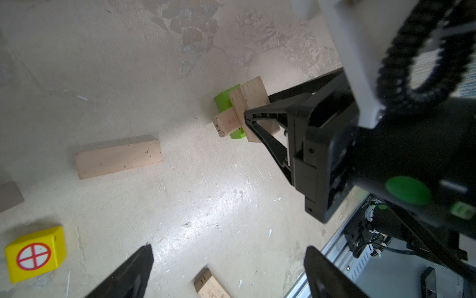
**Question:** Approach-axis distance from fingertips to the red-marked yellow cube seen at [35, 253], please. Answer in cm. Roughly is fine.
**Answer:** 3

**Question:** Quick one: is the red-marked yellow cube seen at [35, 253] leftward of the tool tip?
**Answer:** Yes

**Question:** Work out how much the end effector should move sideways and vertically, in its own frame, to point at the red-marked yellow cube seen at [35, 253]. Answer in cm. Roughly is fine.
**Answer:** left 16, down 5

